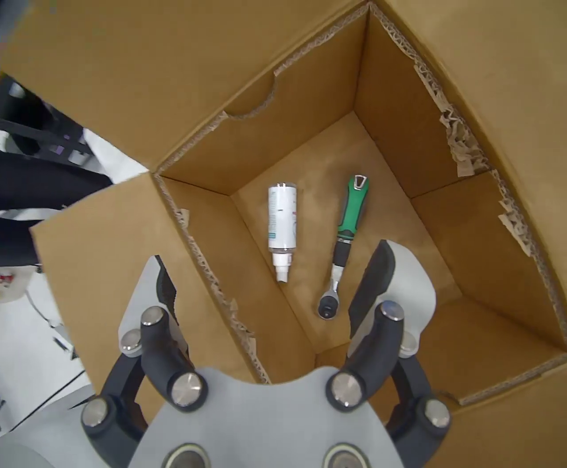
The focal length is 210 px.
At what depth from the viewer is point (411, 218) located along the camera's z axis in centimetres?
28.6

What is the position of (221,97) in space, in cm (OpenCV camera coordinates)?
(-5.2, -11.5, 18.3)

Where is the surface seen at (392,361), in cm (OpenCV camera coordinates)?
(3.6, 4.3, 6.8)

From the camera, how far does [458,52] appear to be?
0.429 feet

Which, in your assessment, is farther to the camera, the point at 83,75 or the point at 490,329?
the point at 490,329

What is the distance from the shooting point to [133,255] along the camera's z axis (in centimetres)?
19.5

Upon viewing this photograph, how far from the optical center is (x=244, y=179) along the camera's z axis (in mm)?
324

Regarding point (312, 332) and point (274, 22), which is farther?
point (312, 332)

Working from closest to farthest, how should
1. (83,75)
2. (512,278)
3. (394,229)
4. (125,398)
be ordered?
(125,398) → (83,75) → (512,278) → (394,229)

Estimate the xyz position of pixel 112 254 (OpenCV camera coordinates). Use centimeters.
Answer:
(-15.7, 2.3, 19.6)

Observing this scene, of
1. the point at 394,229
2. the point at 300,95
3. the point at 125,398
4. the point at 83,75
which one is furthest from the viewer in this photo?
the point at 394,229

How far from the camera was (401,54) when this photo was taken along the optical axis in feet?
0.502

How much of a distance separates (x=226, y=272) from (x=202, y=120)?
0.495 feet

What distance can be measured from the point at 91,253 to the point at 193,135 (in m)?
0.147

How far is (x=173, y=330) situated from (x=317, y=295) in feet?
0.877

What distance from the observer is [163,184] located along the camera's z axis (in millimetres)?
215

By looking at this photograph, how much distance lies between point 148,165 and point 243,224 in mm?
159

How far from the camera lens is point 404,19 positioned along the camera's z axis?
0.456 feet

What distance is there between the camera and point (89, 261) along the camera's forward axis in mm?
195

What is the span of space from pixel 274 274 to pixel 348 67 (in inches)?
10.96

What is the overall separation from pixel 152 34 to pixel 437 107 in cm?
20.0

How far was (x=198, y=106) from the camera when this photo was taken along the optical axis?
0.592ft

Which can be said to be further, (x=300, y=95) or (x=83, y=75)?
(x=300, y=95)
